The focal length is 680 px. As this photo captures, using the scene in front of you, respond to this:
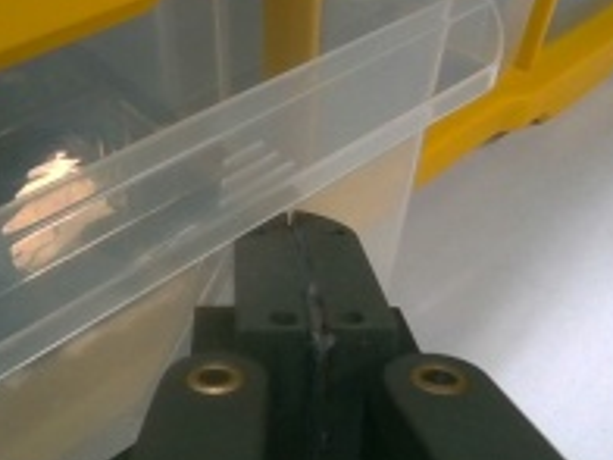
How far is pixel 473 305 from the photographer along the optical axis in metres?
0.211

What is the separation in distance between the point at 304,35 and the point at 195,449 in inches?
4.54

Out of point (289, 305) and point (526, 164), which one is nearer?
point (289, 305)

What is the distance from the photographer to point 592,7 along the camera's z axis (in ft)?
0.969

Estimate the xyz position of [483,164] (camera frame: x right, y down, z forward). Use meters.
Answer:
(0.064, -0.024, 0.261)

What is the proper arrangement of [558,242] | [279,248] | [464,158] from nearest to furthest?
[279,248] < [558,242] < [464,158]

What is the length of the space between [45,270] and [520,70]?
23.0cm

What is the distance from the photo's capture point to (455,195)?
24.6 centimetres

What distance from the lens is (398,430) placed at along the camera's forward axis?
0.069 metres

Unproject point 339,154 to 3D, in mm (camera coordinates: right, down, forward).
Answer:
(4, -11, 97)

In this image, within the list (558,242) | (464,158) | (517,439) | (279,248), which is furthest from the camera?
(464,158)

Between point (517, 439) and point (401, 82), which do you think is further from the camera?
point (401, 82)

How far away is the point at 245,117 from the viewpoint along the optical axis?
8.1 centimetres

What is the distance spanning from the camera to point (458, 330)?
20.4 centimetres

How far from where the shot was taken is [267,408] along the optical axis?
0.069m

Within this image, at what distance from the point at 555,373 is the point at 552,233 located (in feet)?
0.189

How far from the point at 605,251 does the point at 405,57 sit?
0.160 meters

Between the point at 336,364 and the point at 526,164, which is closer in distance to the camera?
the point at 336,364

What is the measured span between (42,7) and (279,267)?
0.180ft

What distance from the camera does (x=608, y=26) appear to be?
0.958 feet

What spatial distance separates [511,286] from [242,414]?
0.545 ft

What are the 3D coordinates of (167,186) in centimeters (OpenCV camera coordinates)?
(-1.6, -0.5, 7.5)

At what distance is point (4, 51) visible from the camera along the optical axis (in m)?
0.104
